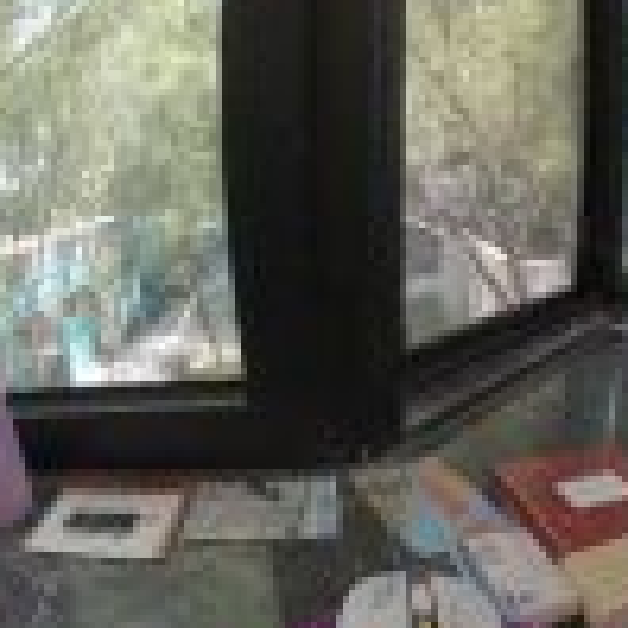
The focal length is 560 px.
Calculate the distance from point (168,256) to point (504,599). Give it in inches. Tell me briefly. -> About 17.9 inches.
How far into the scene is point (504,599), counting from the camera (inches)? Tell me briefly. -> Roughly 13.1 inches.
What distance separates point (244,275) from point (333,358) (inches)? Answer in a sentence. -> That's roughly 4.6 inches.
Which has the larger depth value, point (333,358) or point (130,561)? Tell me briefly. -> Probably point (333,358).
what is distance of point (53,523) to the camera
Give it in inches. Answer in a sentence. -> It's roughly 19.7 inches from the lens.
